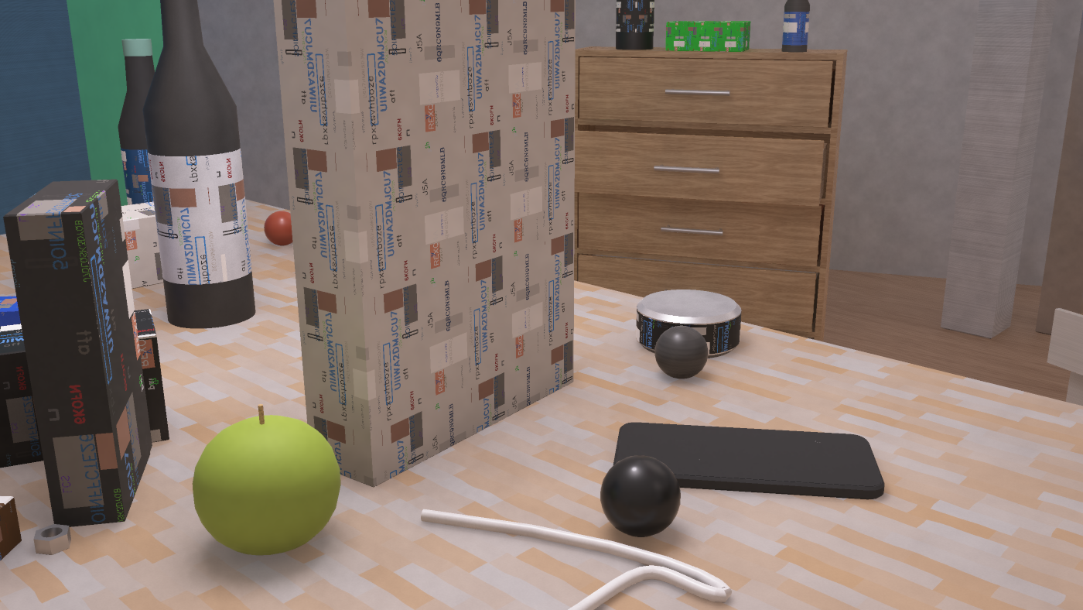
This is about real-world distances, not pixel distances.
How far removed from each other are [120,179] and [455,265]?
1824mm

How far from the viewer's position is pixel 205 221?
0.85m

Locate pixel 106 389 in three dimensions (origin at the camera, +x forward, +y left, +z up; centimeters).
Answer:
(53.4, 23.0, -4.5)

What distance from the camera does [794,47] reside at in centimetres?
221.5

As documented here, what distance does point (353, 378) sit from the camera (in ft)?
1.91

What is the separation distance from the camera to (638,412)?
69.9 centimetres

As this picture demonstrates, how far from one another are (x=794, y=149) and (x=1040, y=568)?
1727mm

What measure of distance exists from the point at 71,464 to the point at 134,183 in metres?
0.65

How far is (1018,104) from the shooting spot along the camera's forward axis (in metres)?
2.63

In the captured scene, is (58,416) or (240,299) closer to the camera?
(58,416)

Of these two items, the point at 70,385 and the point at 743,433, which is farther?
the point at 743,433

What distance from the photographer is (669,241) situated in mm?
2390

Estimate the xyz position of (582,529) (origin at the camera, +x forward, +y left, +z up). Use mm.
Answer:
(547, -22, -122)

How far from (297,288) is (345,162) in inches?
3.60

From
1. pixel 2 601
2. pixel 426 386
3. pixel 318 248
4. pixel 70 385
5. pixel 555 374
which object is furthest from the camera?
pixel 555 374

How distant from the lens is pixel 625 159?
89.54 inches

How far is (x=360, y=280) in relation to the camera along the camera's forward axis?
55.7 cm
